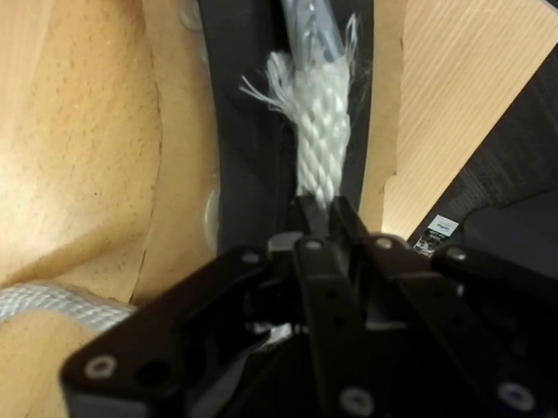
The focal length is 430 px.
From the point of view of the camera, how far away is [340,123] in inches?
6.09

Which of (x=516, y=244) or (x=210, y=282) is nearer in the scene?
(x=210, y=282)

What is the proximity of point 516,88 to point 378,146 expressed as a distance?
12.9 cm

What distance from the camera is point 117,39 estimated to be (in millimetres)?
223

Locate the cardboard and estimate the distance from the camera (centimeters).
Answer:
(183,128), 19.2 centimeters

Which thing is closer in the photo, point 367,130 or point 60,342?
point 367,130

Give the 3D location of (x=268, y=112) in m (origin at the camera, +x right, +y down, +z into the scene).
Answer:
(-0.005, -0.040, 0.176)

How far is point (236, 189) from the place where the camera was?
0.647 ft

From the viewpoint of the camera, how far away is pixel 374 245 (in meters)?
0.13

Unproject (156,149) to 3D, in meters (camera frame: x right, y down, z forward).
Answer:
(-0.074, -0.036, 0.252)

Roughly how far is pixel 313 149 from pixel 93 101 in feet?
0.47

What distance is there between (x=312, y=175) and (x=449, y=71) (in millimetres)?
146

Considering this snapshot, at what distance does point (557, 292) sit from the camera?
10.8 centimetres

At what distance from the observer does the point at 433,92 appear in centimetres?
26.0

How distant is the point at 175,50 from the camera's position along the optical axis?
6.98 inches

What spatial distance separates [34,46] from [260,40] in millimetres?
133

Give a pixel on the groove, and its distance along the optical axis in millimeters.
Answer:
[288, 169], 185 millimeters

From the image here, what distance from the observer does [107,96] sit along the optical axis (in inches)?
9.23

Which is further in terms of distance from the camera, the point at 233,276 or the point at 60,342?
the point at 60,342
